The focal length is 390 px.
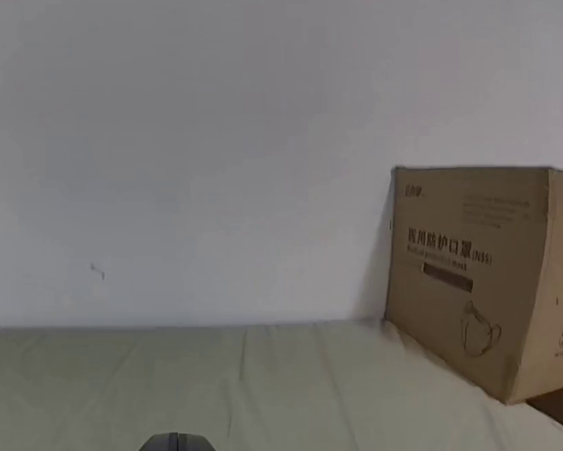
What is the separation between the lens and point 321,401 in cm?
71.7

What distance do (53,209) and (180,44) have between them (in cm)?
59.9

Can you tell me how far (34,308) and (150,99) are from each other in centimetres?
70.9

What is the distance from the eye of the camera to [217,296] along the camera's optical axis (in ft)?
3.69

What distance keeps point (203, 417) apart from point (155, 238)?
0.57 metres

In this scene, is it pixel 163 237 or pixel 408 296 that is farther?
pixel 408 296

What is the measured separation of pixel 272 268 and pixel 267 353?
0.980 feet

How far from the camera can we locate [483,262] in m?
0.86

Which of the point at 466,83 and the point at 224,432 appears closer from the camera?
the point at 224,432

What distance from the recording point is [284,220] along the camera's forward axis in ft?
3.81

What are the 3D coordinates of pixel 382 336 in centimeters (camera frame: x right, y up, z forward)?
(30.7, -31.3, 110.7)

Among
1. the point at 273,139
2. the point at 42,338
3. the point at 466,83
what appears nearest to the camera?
the point at 42,338

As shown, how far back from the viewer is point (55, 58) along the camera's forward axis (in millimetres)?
919

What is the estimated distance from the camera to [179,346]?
0.93 m

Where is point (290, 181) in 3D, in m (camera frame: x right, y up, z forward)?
(0.029, 0.129, 1.155)

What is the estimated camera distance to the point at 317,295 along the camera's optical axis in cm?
121.8

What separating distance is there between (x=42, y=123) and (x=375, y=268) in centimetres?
111.4

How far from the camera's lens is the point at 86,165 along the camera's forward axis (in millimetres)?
978

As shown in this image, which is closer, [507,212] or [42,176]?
[507,212]

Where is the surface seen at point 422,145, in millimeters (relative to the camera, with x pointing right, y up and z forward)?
(483, 270, 1278)

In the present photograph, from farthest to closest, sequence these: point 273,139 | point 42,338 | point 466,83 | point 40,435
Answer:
point 466,83 → point 273,139 → point 42,338 → point 40,435

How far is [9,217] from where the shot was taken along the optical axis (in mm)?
921

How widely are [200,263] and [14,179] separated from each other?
1.969 feet
